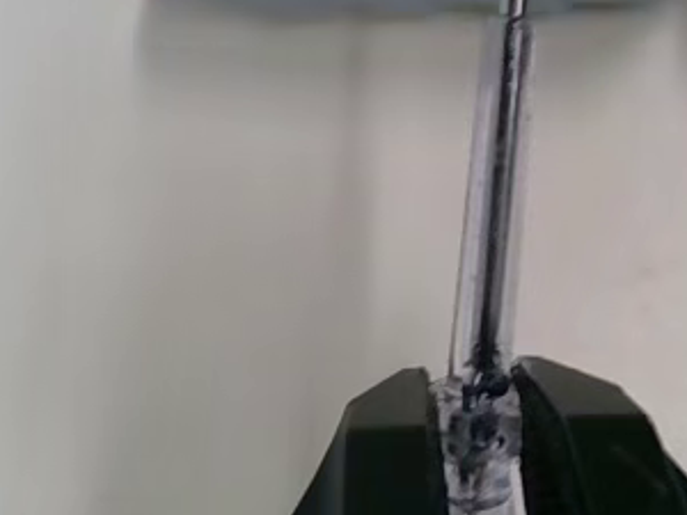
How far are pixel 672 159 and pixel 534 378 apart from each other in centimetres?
7.1

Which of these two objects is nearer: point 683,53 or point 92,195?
point 683,53

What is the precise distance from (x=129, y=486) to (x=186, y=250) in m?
0.049

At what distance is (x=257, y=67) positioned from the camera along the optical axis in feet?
0.613

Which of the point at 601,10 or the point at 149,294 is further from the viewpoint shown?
the point at 149,294

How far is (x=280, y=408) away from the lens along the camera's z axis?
17.1 cm

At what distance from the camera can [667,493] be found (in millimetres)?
69

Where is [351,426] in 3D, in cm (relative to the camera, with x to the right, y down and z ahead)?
(0.1, 1.5, 8.0)

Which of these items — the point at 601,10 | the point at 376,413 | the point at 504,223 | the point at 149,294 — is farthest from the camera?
the point at 149,294

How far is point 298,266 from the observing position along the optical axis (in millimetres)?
174

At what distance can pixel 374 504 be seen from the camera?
69 mm

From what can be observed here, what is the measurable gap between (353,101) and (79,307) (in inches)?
2.99

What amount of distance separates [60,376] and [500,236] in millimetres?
114

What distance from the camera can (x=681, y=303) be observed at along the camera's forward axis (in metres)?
0.141

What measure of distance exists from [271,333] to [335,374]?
0.054ft

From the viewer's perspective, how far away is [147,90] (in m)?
0.200

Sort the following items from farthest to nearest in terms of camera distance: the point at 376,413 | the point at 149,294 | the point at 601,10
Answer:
1. the point at 149,294
2. the point at 601,10
3. the point at 376,413

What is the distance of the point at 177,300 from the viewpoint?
18.6 centimetres

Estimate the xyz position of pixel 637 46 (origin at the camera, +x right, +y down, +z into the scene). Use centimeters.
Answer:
(5.0, -3.5, 15.1)

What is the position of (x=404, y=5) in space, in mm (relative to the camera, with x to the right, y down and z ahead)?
(12, -47, 173)

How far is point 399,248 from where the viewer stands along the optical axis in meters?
0.165

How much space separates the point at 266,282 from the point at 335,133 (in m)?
0.032

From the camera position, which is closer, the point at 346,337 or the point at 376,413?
the point at 376,413
